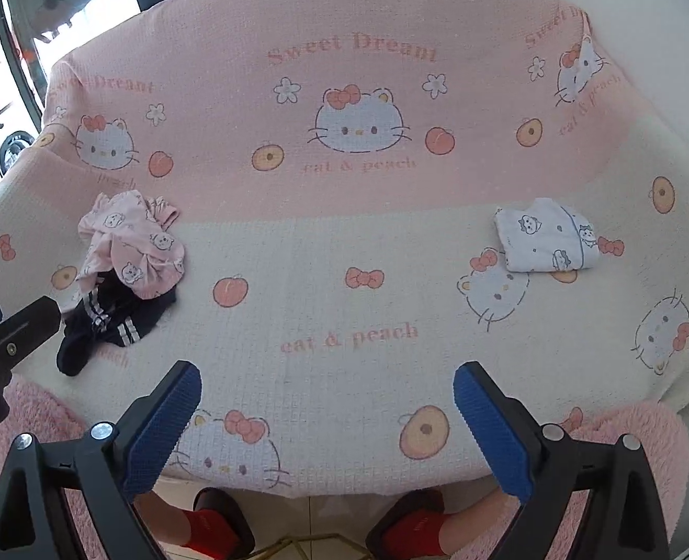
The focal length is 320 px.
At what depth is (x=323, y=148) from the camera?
60.5cm

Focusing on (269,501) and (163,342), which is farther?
(269,501)

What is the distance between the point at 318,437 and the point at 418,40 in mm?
662

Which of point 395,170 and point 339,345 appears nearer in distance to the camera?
point 339,345

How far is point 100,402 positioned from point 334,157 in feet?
1.897

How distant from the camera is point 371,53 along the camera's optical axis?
1.626 feet

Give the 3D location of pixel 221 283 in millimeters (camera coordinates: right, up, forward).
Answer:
(-174, -6, 432)

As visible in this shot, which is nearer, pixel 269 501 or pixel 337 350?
pixel 337 350

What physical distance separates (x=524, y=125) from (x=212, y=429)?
2.485 feet

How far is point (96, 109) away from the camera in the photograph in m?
0.459

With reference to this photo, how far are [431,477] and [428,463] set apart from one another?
0.053ft

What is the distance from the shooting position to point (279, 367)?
0.354 meters

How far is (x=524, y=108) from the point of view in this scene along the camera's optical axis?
52.8 centimetres

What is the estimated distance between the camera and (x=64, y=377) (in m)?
0.329

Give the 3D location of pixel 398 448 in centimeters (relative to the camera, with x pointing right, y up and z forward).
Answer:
(5.7, -17.1, 29.2)

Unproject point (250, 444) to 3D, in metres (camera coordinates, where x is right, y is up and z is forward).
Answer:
(-0.097, -0.175, 0.298)

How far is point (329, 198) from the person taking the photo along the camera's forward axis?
0.536 m

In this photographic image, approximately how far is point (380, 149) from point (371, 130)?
45 millimetres

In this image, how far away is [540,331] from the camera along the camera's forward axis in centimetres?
36.0

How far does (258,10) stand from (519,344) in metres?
0.676

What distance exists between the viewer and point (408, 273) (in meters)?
0.430
